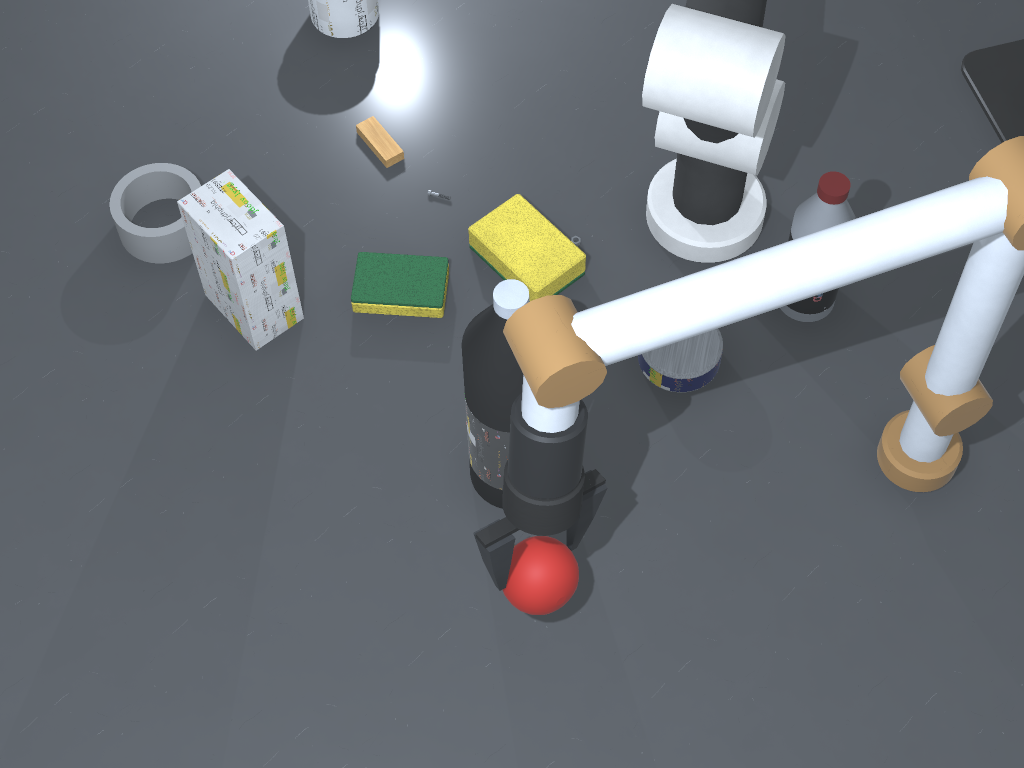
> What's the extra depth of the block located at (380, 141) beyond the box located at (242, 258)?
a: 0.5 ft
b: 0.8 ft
b: 0.8 ft
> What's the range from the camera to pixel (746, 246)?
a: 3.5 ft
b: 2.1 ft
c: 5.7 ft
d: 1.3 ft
c: 5.7 ft
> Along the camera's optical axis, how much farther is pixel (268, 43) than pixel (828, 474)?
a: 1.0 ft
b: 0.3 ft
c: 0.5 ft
a: 1.0 ft
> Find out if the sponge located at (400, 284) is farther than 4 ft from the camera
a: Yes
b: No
a: Yes
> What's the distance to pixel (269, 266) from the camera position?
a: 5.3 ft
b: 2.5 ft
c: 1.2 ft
a: 5.3 ft
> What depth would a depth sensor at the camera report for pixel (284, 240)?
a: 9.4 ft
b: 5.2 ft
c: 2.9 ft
b: 5.2 ft
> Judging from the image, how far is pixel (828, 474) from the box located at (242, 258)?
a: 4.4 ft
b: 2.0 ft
b: 2.0 ft
